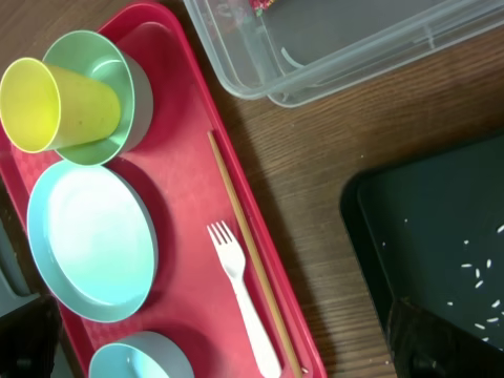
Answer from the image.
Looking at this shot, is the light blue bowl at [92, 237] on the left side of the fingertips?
Yes
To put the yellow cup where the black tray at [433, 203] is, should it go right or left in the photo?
right
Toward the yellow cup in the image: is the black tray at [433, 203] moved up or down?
up
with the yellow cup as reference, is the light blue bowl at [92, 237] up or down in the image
down
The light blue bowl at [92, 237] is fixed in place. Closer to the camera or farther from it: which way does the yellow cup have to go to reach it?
farther
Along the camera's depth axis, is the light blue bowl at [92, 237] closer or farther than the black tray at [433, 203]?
farther
